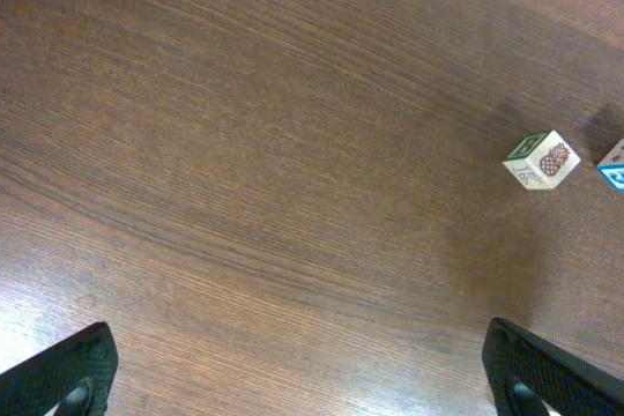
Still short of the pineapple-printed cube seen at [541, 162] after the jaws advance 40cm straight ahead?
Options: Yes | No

No

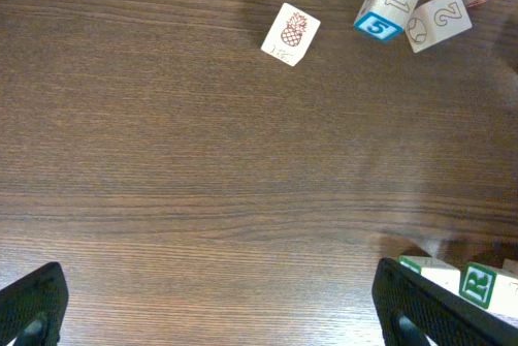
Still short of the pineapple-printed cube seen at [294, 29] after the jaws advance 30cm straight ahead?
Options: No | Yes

No

